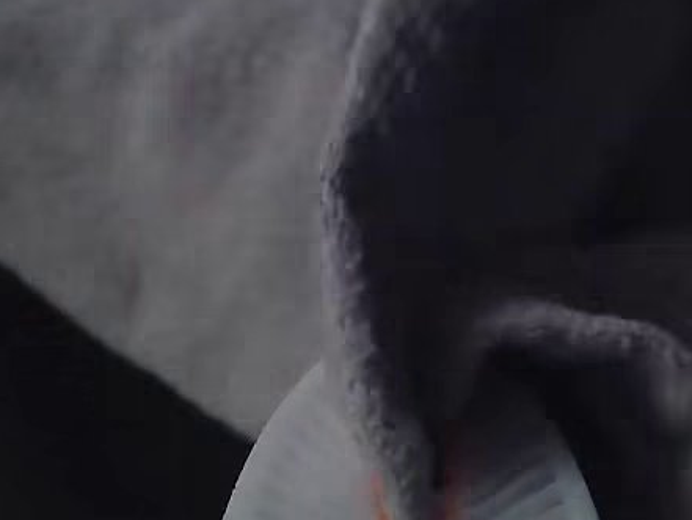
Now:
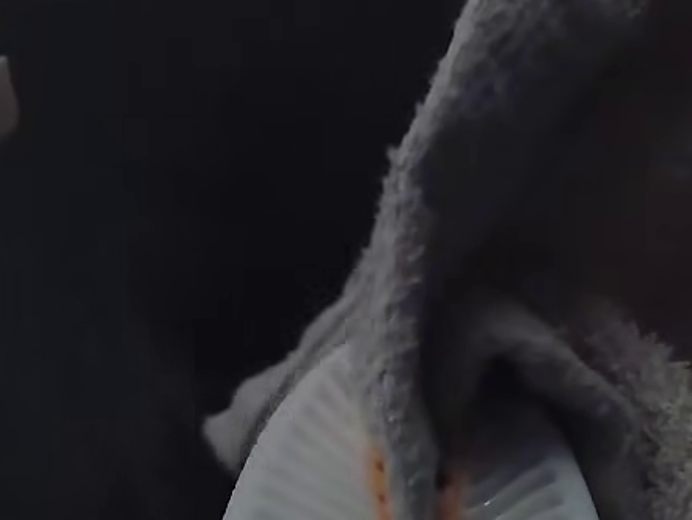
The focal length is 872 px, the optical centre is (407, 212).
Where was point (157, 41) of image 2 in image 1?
out of view
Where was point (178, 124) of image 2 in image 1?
out of view
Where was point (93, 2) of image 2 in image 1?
out of view
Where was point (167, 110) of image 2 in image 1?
out of view
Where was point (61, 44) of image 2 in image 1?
out of view
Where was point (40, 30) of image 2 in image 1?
out of view
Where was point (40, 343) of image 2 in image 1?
out of view
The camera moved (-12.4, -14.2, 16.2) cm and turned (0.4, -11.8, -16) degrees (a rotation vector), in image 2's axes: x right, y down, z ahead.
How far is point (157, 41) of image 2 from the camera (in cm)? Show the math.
Same point in image 1: out of view, so can't triangulate
Depth by eye ≈ 28.8 cm
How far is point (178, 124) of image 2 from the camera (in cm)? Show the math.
Same point in image 1: out of view, so can't triangulate
Depth by eye ≈ 26.4 cm
